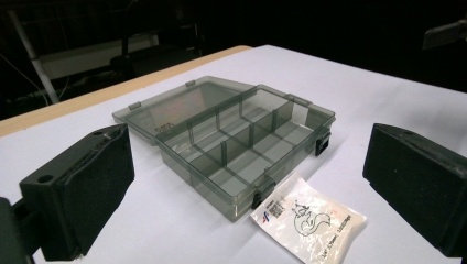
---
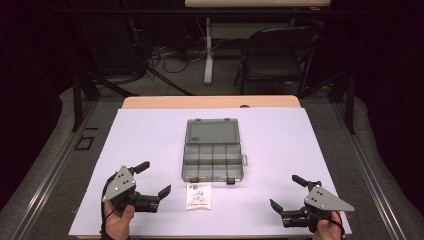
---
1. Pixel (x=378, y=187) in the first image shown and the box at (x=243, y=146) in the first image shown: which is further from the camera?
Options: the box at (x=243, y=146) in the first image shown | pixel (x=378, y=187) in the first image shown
the box at (x=243, y=146) in the first image shown
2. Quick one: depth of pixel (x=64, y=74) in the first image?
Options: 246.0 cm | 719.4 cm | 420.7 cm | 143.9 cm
143.9 cm
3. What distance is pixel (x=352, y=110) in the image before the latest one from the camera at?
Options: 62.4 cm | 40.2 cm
40.2 cm
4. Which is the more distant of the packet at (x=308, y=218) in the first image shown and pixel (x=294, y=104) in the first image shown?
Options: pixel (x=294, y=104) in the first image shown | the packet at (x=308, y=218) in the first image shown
pixel (x=294, y=104) in the first image shown
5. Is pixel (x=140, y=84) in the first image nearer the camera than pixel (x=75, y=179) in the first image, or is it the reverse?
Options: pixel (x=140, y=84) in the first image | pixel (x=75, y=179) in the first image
pixel (x=75, y=179) in the first image
